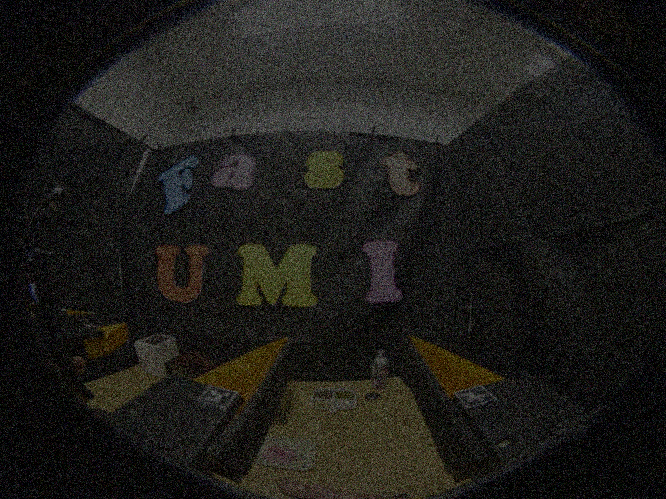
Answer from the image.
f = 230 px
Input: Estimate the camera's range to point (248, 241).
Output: 36.8 inches.
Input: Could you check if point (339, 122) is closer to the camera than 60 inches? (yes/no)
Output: Yes.
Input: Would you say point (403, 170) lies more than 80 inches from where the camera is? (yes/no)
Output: No.
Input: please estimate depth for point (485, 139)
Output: 28.9 inches.
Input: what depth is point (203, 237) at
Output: 35.5 inches.
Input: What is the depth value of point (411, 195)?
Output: 40.2 inches.
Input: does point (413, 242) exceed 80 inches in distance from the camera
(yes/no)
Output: No.
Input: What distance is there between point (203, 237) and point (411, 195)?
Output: 40.2 inches.
